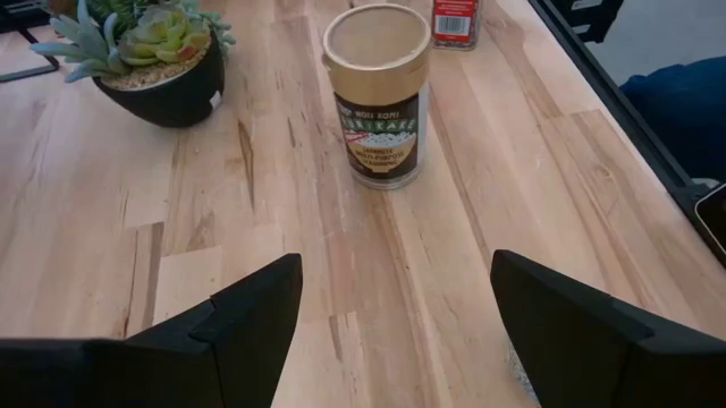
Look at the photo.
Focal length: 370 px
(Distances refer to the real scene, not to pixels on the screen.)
A straight line from the spot at pixel <237, 180> to the spot at pixel <437, 325> would be 188 mm long.
The camera depth at the spot at pixel <437, 325> is 224 mm.
The z-distance from the camera to the spot at pixel <108, 334> is 239 mm.
The distance between the lens and the spot at pixel <507, 33> is 360 mm.
Comparing the spot at pixel <540, 307> and the spot at pixel <338, 278>, the more distant object is the spot at pixel <338, 278>.
